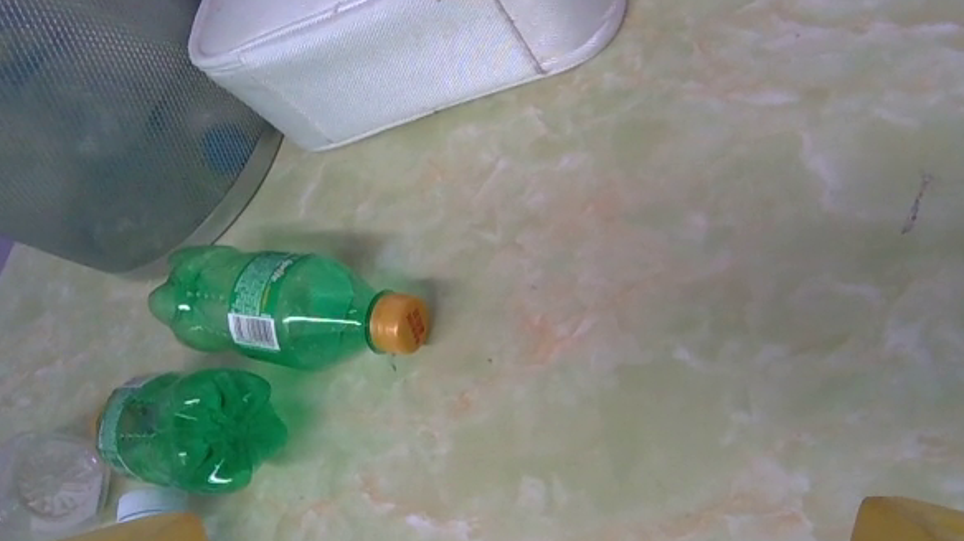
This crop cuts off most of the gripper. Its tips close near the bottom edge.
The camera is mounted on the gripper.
<question>With a tolerance of 4.8 centimeters, is the gripper pointed at the orange cap at (400, 322)? True or false?</question>
<answer>False</answer>
<question>With a tolerance of 5 centimeters, is the gripper pointed at the orange-capped green plastic bottle at (286, 309)? True or false?</question>
<answer>False</answer>
<question>Does the TCP fall short of the white cap at (151, 500) after 30 centimeters along its heading? True or false?</question>
<answer>False</answer>
<question>Give me the side offset to the white cap at (151, 500), measured from the fingertips. Use centimetres. Use a full sentence.</question>
<answer>Relative to the jaws, the side-to-side position of the white cap at (151, 500) is 19.4 centimeters to the left.</answer>
<question>Along the line the hand is pointing, how far ahead of the fingertips does the orange cap at (400, 322) lie, in centimetres? Use a full sentence.</question>
<answer>Depth-wise, along the approach, the orange cap at (400, 322) lies in front of the fingers by 20.4 centimeters.</answer>
